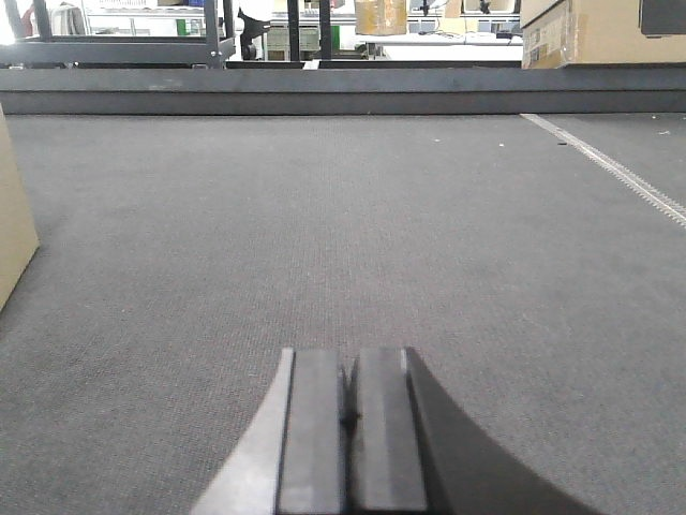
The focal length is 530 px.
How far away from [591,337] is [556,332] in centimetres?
2.2

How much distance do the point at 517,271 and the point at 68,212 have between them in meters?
0.45

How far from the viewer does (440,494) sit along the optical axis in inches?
2.75

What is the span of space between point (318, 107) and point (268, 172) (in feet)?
1.09

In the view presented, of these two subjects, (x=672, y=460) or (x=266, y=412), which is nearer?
(x=266, y=412)

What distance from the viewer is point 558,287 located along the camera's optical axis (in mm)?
424

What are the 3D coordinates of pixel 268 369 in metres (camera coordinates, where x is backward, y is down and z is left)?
(-0.334, 0.082, 0.047)

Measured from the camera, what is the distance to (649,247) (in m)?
0.48

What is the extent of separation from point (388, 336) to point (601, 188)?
39.6cm

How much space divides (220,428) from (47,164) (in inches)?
22.08

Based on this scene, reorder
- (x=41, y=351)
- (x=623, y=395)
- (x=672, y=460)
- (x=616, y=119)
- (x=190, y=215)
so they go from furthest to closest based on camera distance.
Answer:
(x=616, y=119), (x=190, y=215), (x=41, y=351), (x=623, y=395), (x=672, y=460)

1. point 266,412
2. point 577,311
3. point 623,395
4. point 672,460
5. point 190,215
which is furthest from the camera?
point 190,215

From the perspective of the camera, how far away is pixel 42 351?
35.0cm

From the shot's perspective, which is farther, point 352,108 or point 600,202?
point 352,108

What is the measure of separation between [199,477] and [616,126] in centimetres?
87.2

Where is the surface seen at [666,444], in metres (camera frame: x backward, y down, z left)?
(-0.279, 0.107, -0.169)

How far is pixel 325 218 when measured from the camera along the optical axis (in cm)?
55.1

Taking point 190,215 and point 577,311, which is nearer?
point 577,311

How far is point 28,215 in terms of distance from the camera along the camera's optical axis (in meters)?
0.47

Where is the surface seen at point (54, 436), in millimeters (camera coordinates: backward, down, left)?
(-285, 105, 154)

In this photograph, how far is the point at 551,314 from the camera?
15.30 inches

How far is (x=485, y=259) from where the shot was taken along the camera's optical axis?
0.47 metres

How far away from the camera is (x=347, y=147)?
2.591 ft
